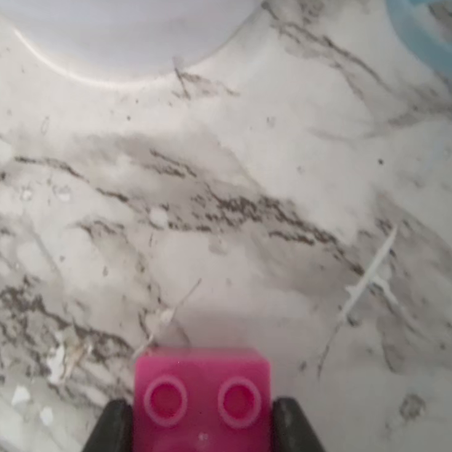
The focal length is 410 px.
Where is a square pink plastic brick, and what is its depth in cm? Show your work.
Pixel: (202, 392)
Opposite edges: (133, 435), (270, 437)
Size in pixels = √((270 - 133)² + (437 - 435)²) = 137 px
True size ≈ 2.9 cm
Depth = focal length × true size / size in pixels = 410 × 2.9 / 137 = 8.7 cm
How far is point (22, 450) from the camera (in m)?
0.109
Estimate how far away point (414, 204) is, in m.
0.123
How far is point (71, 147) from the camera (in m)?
0.125
